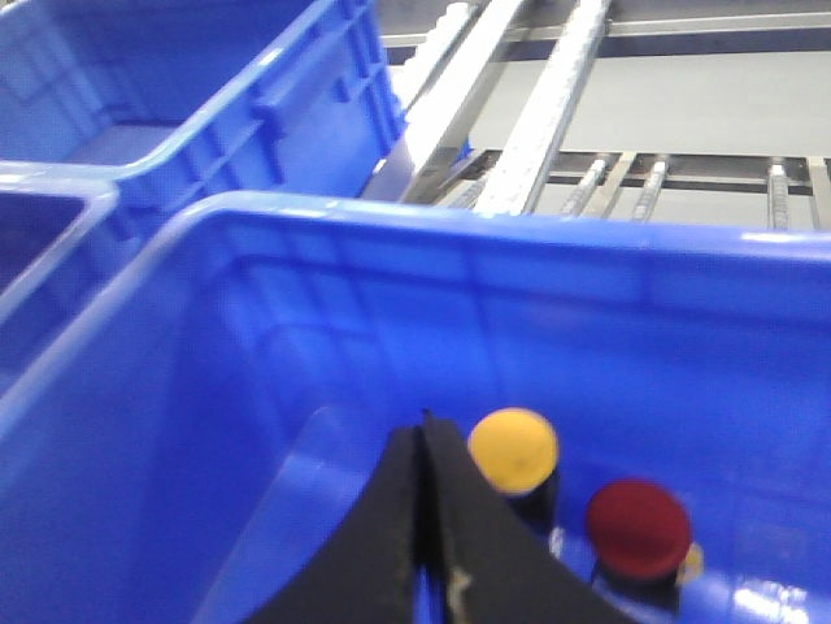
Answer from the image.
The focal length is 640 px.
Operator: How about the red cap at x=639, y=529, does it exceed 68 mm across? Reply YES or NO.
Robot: NO.
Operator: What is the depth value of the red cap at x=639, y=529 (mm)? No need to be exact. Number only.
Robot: 243
